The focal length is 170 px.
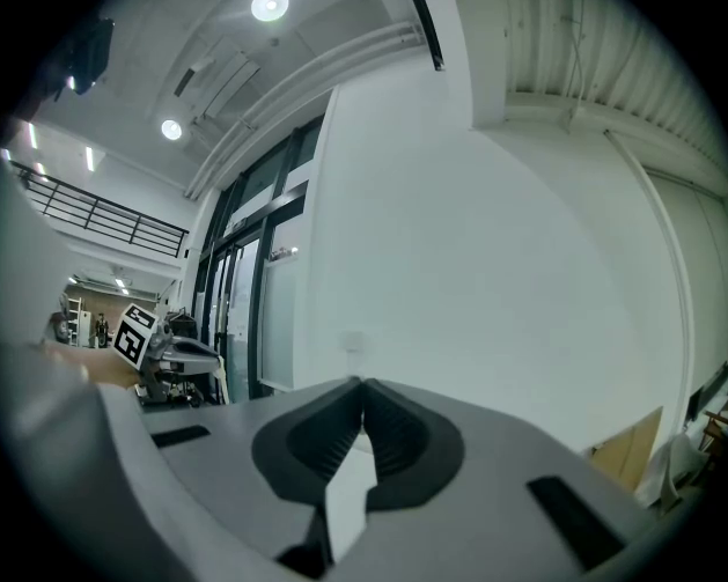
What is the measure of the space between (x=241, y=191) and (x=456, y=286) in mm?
4698

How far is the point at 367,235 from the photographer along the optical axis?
86.9 cm

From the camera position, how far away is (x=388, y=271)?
2.570ft

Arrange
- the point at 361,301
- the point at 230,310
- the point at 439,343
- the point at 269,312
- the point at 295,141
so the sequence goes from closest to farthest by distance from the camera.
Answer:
1. the point at 439,343
2. the point at 361,301
3. the point at 269,312
4. the point at 230,310
5. the point at 295,141

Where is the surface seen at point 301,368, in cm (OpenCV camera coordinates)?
(-33.8, 41.8, 87.5)

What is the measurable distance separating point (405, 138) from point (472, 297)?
3.520ft

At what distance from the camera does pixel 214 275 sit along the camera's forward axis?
8.741 feet

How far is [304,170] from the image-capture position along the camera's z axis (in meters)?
2.067

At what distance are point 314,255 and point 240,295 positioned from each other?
1628 millimetres

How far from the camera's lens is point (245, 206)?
279.3 centimetres

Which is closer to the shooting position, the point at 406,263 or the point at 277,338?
the point at 406,263

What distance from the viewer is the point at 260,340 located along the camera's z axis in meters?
1.648

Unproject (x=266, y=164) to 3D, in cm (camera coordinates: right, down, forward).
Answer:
(-201.0, -260.8, 290.8)

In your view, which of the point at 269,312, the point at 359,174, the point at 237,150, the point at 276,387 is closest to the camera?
the point at 359,174

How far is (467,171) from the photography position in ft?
2.322

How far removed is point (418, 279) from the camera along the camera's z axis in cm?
71.9

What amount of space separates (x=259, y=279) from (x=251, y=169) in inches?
133.70

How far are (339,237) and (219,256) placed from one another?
3.059 m

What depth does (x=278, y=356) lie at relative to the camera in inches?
59.35

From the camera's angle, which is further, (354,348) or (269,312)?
(269,312)

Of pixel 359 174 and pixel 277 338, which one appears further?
pixel 277 338

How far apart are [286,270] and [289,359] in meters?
0.852

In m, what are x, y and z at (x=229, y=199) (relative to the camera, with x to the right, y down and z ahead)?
(-2.967, -2.024, 3.081)
